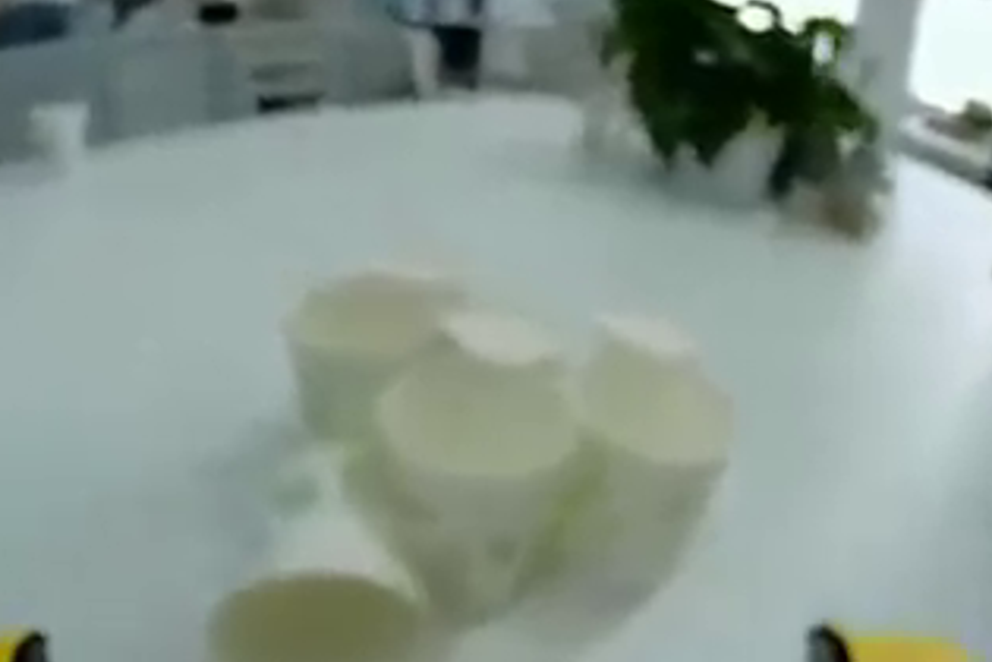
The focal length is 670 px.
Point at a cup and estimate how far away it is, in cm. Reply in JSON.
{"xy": [360, 326], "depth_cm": 29.5}
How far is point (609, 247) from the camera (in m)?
0.614
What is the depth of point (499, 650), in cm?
24.3
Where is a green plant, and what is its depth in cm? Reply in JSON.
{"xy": [716, 67], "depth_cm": 67.6}
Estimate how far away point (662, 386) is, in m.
0.271
